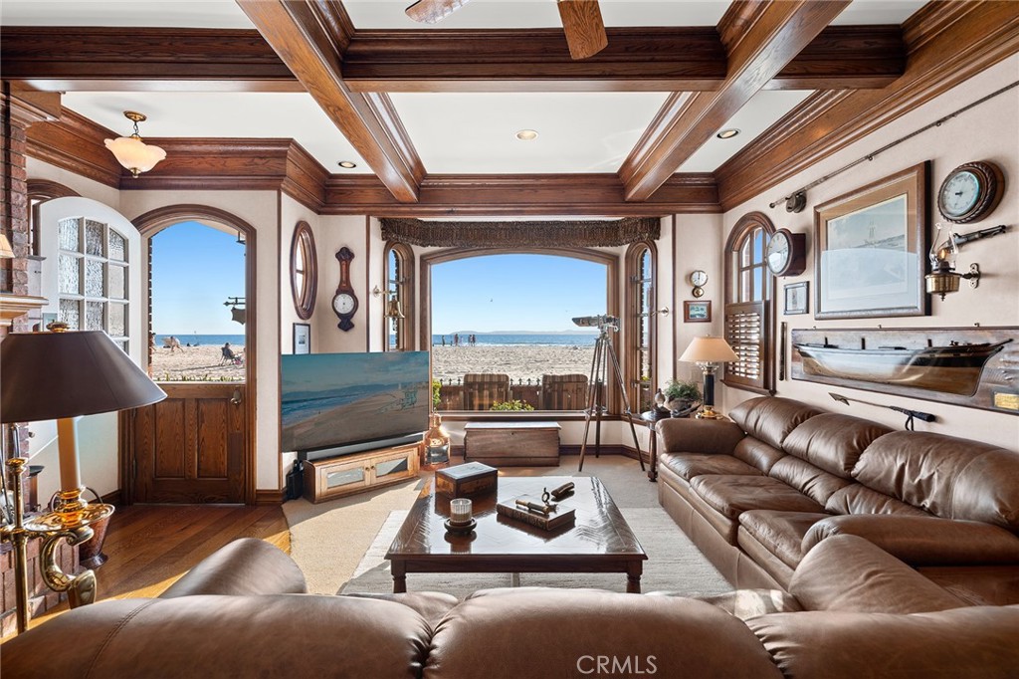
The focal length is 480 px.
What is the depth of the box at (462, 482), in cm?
296.8
